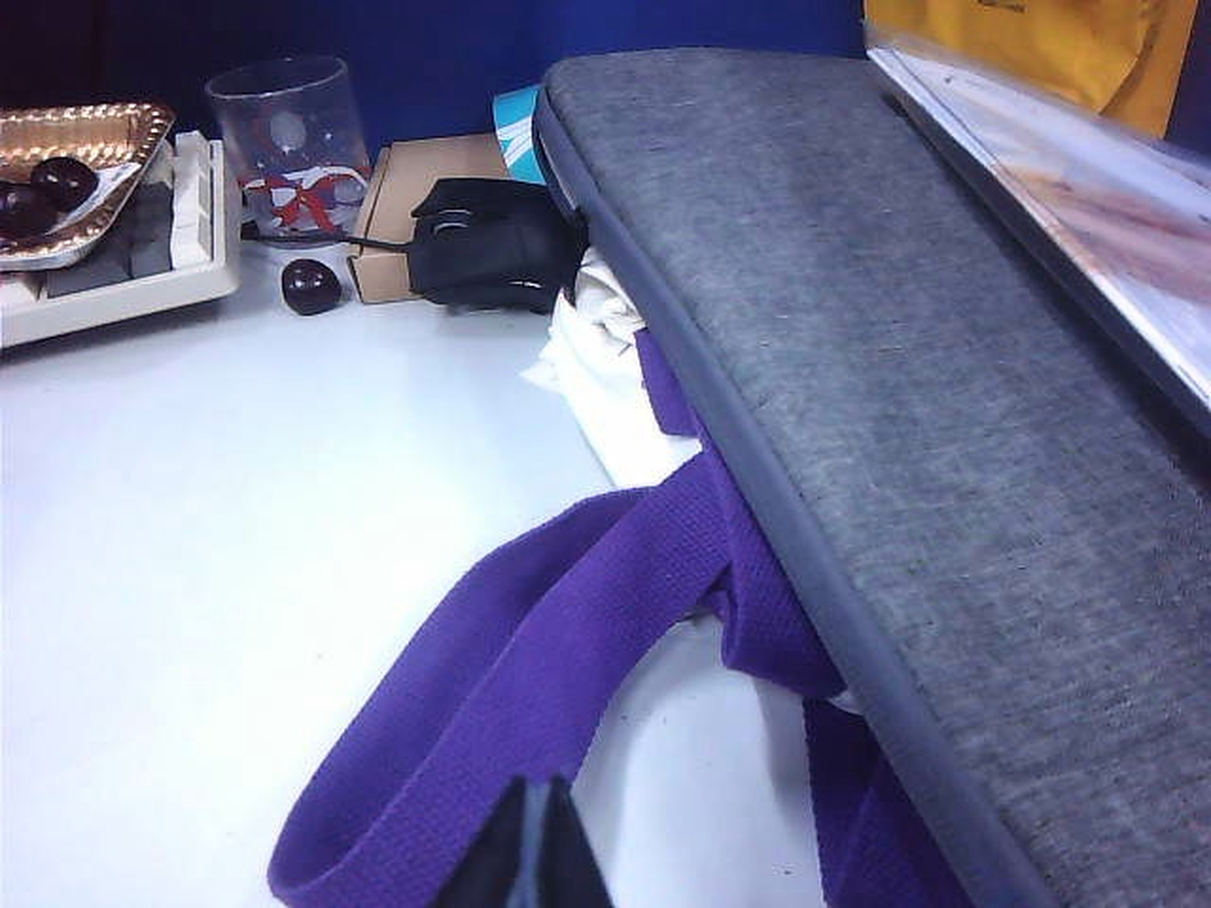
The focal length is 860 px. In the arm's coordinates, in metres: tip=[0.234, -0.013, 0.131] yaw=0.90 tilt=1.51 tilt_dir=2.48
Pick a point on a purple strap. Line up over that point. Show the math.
Purple strap: at (511, 698)
Spot straight below the gripper: below the image
Error right in the image ≈ -0.025 m
Error up in the image ≈ 0.077 m
Image right, in the arm's axes = (cos(yaw), sin(yaw)) = (cos(0.90), sin(0.90)) = (0.622, 0.783)
Image up, in the arm's axes = (-sin(yaw), cos(yaw)) = (-0.783, 0.622)
Move = error right × image right + error up × image up = -0.025 × (0.622, 0.783) + 0.077 × (-0.783, 0.622) = (-0.076, 0.028) m
Target = tip + move = (0.234, -0.013) + (-0.076, 0.028) = (0.158, 0.015) m
Distance to move = √((-0.076)² + 0.028²) = 0.081 m
Lined up already (within 0.02 m)? 0.081 ≥ 0.02, so no
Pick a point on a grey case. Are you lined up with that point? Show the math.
Grey case: at (890, 377)
Spot straight below the gripper: below the image
Error right in the image ≈ 0.075 m
Error up in the image ≈ 0.140 m
Image right, in the arm's axes = (cos(yaw), sin(yaw)) = (cos(0.90), sin(0.90)) = (0.622, 0.783)
Image up, in the arm's axes = (-sin(yaw), cos(yaw)) = (-0.783, 0.622)
Move = error right × image right + error up × image up = 0.075 × (0.622, 0.783) + 0.140 × (-0.783, 0.622) = (-0.063, 0.146) m
Target = tip + move = (0.234, -0.013) + (-0.063, 0.146) = (0.171, 0.133) m
Distance to move = √((-0.063)² + 0.146²) = 0.159 m
Lined up (within 0.02 m)? 0.159 ≥ 0.02, so no
